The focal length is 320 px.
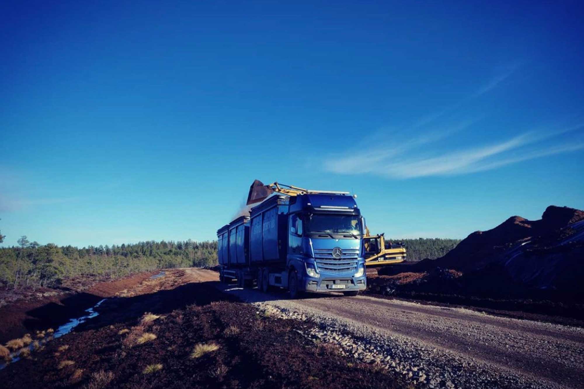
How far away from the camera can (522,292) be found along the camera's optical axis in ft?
50.7

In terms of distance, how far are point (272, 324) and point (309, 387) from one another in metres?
4.87

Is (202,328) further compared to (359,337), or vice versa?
(202,328)

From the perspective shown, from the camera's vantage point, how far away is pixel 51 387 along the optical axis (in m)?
8.47

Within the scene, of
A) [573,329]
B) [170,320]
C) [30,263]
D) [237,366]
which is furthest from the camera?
[30,263]

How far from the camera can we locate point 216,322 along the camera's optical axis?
11.4 meters

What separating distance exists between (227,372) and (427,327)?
5431mm

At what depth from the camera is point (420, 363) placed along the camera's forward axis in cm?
587

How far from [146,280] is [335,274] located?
221ft

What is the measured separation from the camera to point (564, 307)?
1182cm

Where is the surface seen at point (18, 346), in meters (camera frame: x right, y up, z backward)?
(-15.81, -8.82, -18.38)

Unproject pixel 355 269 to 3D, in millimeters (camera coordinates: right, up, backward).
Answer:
(2792, -3315, -14023)

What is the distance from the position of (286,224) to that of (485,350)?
11056 mm

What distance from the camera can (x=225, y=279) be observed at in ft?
106

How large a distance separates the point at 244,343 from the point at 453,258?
31.1 metres

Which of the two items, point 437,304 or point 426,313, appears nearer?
point 426,313

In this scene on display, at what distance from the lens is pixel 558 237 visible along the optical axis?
20.5 meters

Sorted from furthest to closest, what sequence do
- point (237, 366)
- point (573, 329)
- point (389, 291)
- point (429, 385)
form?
point (389, 291)
point (573, 329)
point (237, 366)
point (429, 385)

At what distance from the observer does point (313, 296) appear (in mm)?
16141

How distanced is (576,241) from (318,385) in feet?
63.5

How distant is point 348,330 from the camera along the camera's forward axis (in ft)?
27.6

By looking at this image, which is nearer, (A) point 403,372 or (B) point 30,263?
(A) point 403,372

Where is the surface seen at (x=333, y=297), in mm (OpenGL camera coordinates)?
(2048, -5146, -15852)
